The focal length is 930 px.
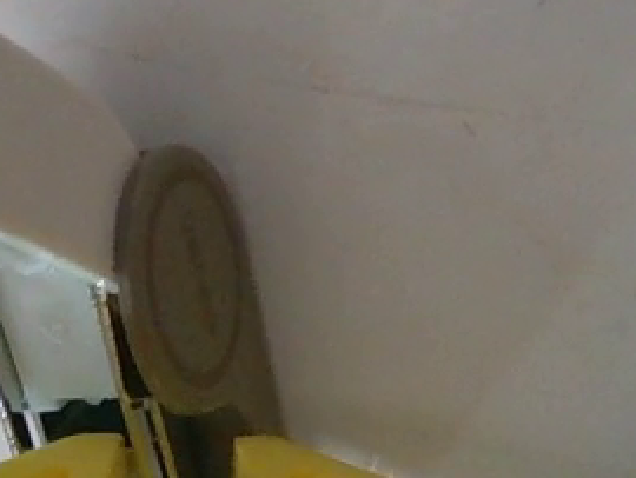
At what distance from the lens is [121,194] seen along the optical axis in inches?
3.20

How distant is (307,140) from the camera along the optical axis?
9.7cm

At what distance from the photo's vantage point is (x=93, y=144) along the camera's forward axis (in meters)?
0.07

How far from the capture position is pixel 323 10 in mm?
92

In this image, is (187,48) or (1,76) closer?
(1,76)

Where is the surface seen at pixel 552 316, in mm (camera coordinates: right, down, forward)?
(22, 7, 96)

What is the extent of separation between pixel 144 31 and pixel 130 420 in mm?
41

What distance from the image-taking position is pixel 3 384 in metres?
0.09

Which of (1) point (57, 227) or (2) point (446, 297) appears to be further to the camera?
(2) point (446, 297)

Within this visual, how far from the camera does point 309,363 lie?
0.340ft

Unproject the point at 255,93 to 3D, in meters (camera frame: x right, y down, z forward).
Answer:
(-0.007, -0.015, 0.097)

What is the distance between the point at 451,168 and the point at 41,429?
4.8cm

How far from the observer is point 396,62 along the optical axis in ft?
0.30

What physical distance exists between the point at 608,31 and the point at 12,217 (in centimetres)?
5.6

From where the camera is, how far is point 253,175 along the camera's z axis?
0.10 metres

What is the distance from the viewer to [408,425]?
0.10 meters

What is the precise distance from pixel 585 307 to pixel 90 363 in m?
0.05

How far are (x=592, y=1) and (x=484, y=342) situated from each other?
0.04m

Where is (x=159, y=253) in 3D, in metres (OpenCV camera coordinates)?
(-0.015, 0.001, 0.084)

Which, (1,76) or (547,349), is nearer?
(1,76)

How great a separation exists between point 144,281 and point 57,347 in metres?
0.01
